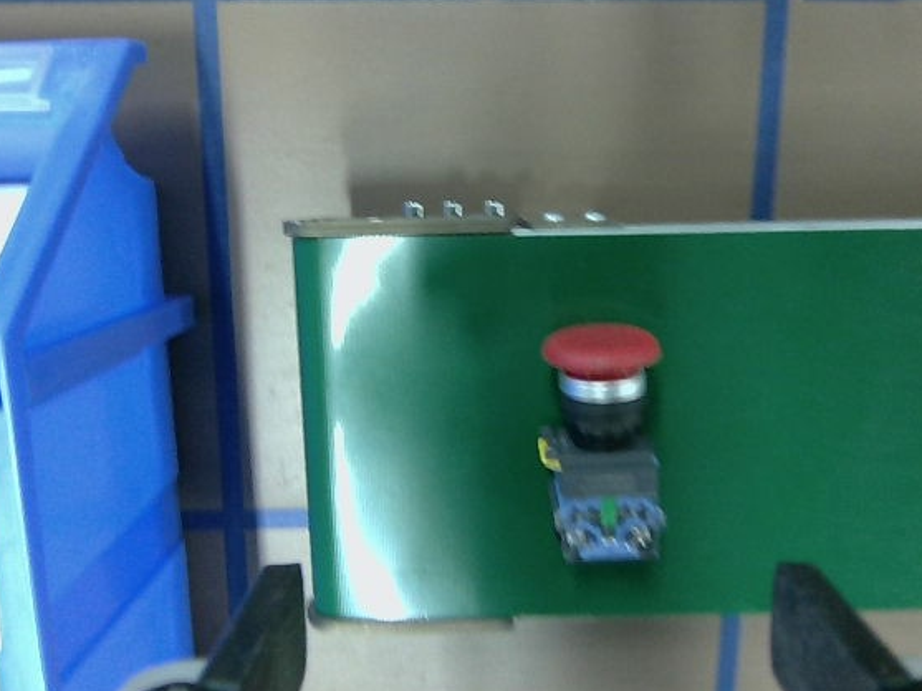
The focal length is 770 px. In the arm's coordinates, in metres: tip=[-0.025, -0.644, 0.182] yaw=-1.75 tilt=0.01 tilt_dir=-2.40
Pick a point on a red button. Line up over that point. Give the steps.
Red button: at (601, 433)
Spot straight below the gripper: (520, 419)
Gap right in the picture ≈ 0.028 m
Gap up in the picture ≈ -0.003 m
Picture right, in the arm's axes = (cos(yaw), sin(yaw)) = (cos(-1.75), sin(-1.75)) = (-0.178, -0.984)
Picture up, in the arm's axes = (-sin(yaw), cos(yaw)) = (0.984, -0.178)
Move = gap right × picture right + gap up × picture up = 0.028 × (-0.178, -0.984) + (-0.003) × (0.984, -0.178) = (-0.008, -0.027) m
New position = tip + move = (-0.025, -0.644) + (-0.008, -0.027) = (-0.033, -0.671) m
Length of the move = √((-0.008)² + (-0.027)²) = 0.028 m
Lined up to begin with (within 0.02 m)? 0.028 ≥ 0.02, so no
